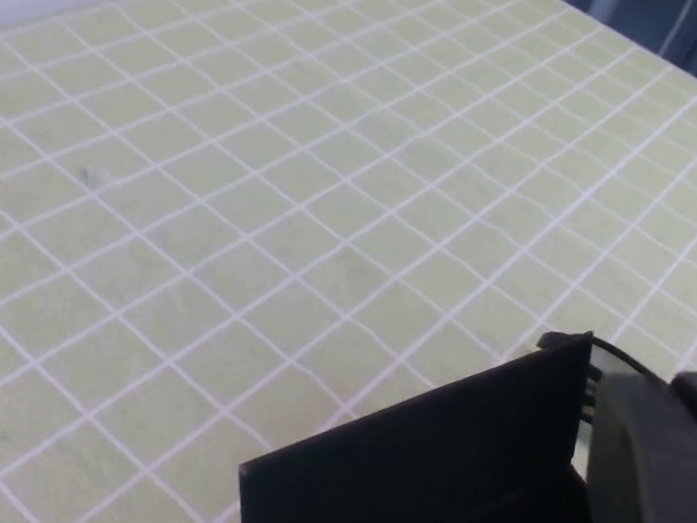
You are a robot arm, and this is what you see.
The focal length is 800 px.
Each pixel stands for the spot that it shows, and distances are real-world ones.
The Euclidean distance from the spot at 331,203 to the spot at 681,409 measures 0.42 m.
Measured in 3D, the distance from the spot at 64,80 to the spot at 138,428 is 0.28 m.
Looking at the spot at 681,409 and the spot at 610,47, what sits nearer the lens is the spot at 681,409.
The distance between the lens and the spot at 64,80 is 0.54 m.
Going straight from the spot at 121,244 to the spot at 610,47 covers 0.53 m.
In camera coordinates, the spot at 138,428 has a depth of 0.37 m.
The camera is separated from the spot at 121,244 by 0.45 m.
When the spot at 113,495 and the spot at 331,203 are compared by distance to the camera, the closer is the spot at 113,495.
